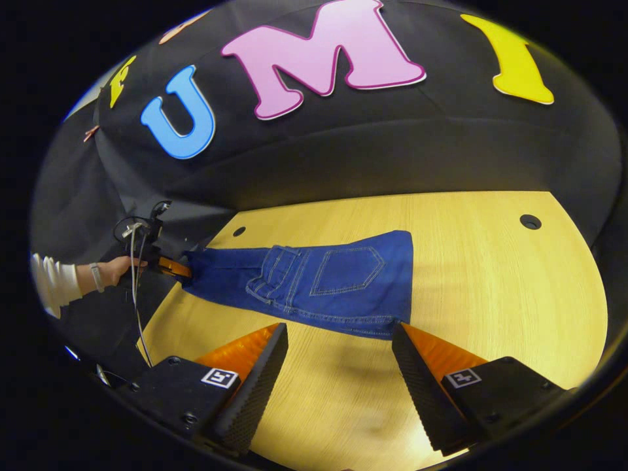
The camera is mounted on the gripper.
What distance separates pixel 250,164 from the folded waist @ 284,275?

36.5 centimeters

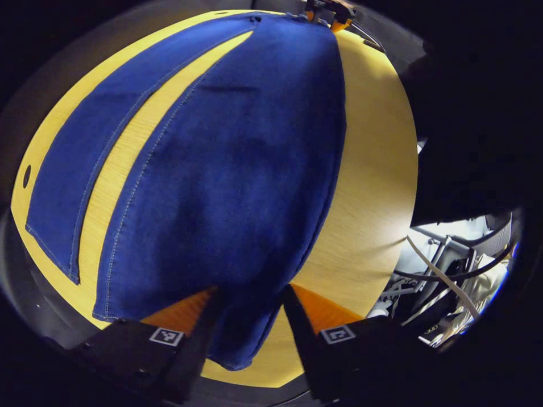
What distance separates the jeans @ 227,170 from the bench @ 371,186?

13.6 centimeters

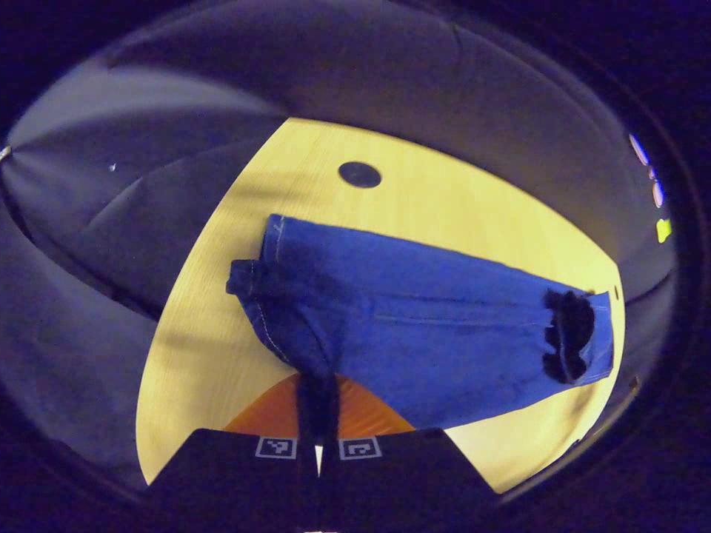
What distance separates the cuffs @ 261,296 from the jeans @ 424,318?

14.0 centimeters

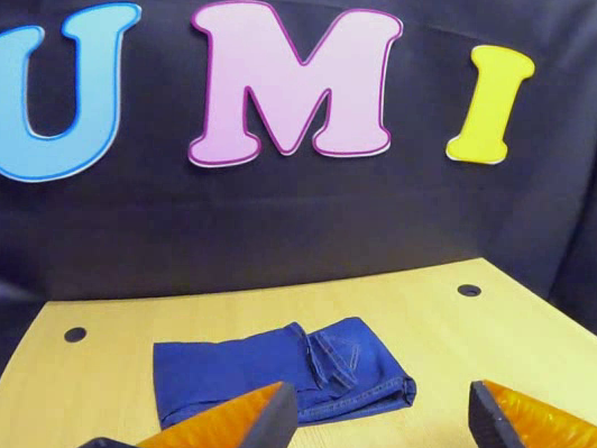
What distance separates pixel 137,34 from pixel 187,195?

30.2 centimeters

